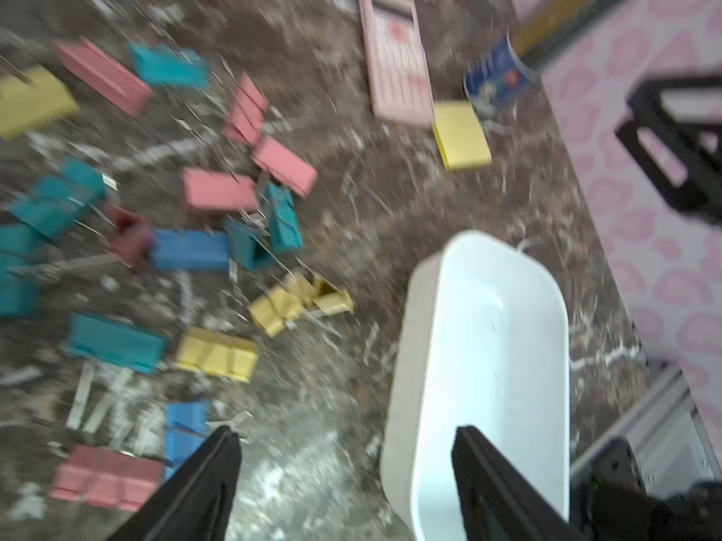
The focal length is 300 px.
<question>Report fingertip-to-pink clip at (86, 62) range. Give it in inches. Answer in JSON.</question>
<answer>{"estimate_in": 11.8}</answer>
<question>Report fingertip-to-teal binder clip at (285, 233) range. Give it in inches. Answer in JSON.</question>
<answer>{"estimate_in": 7.4}</answer>
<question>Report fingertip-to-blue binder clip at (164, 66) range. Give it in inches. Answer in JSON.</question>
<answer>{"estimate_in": 11.3}</answer>
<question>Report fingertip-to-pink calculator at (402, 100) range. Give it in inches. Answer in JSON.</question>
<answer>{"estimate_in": 13.6}</answer>
